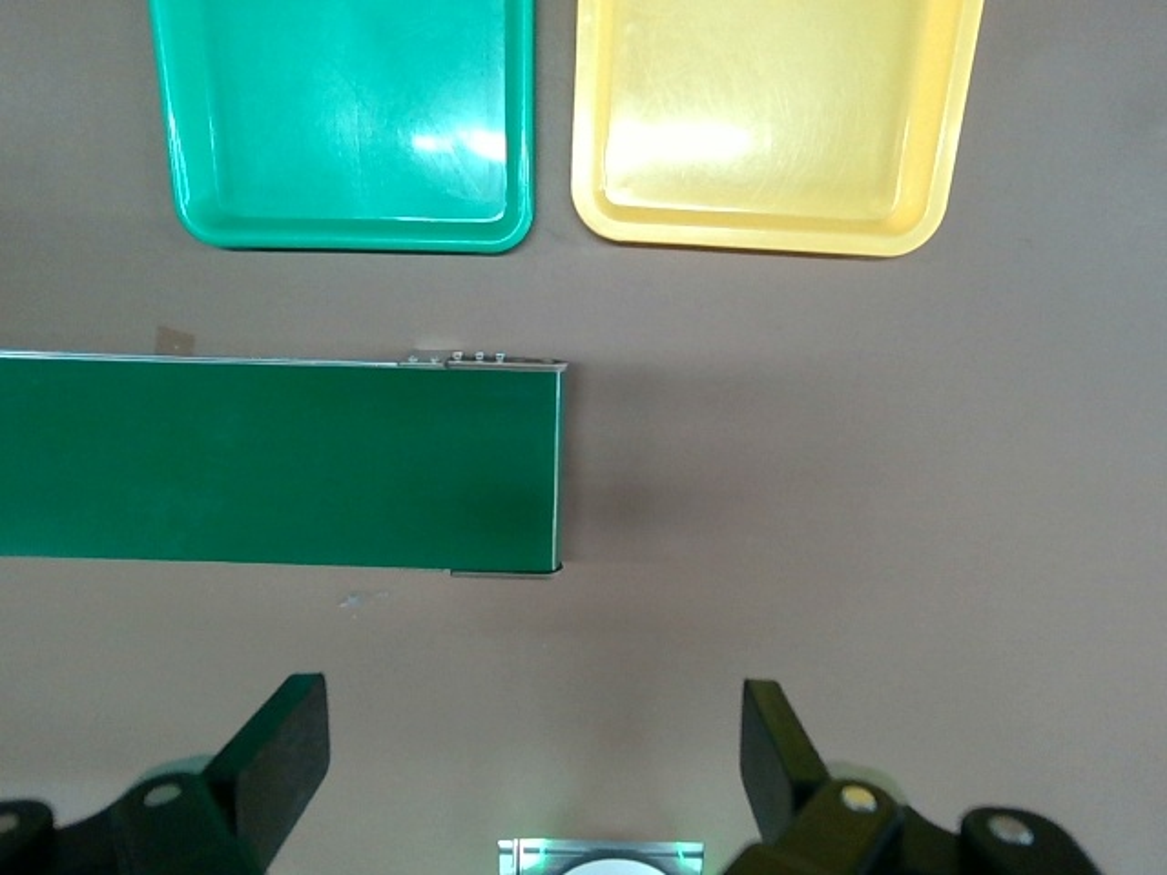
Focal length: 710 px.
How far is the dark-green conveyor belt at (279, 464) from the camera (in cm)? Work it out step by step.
Real span ≈ 14.9 cm
Opposite edges: (277, 561), (283, 359)
Span in pixels = √((283 − 277)² + (561 − 359)²) = 202 px
Depth = focal length × real span ÷ span in pixels = 710 × 14.9 ÷ 202 = 52.4 cm
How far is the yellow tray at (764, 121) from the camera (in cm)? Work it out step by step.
Real span ≈ 26.7 cm
Opposite edges: (573, 128), (960, 128)
Span in pixels = 960 − 573 = 387 px
Depth = focal length × real span ÷ span in pixels = 710 × 26.7 ÷ 387 = 49.0 cm
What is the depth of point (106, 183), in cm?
51.4
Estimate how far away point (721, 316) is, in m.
0.541
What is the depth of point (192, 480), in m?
0.499
